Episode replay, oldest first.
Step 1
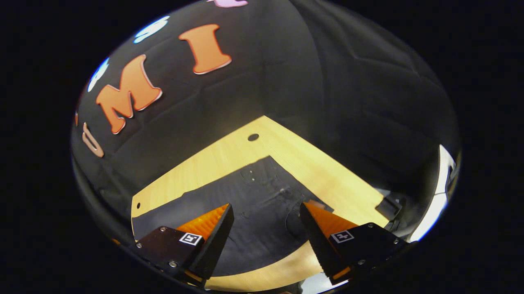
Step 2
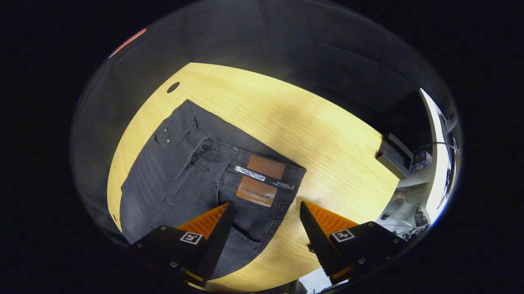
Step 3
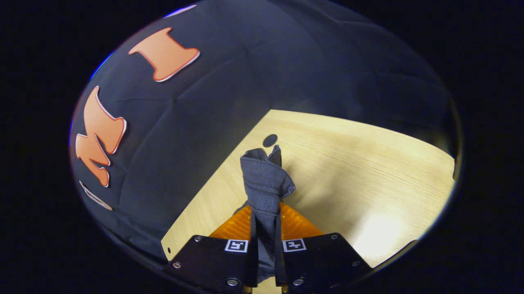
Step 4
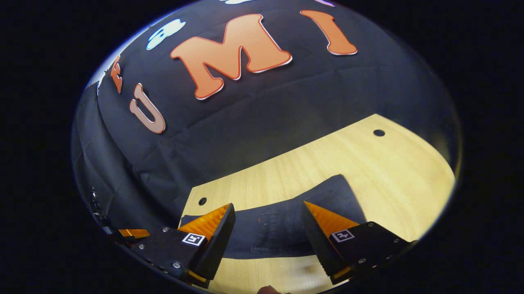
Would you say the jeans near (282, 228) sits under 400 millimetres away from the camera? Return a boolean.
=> True
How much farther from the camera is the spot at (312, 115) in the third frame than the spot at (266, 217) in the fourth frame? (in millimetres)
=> 94 millimetres
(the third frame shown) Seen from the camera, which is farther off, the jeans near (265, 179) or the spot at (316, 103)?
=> The spot at (316, 103)
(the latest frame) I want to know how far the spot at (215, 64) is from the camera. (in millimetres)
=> 327 millimetres
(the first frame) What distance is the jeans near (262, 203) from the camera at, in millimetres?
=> 343 millimetres
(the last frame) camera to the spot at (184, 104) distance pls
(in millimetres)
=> 423 millimetres
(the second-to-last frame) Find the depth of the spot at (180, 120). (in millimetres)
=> 337 millimetres
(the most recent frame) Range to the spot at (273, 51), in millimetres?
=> 311 millimetres
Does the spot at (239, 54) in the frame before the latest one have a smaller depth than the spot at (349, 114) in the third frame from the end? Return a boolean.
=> False
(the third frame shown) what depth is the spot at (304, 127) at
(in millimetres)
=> 401 millimetres
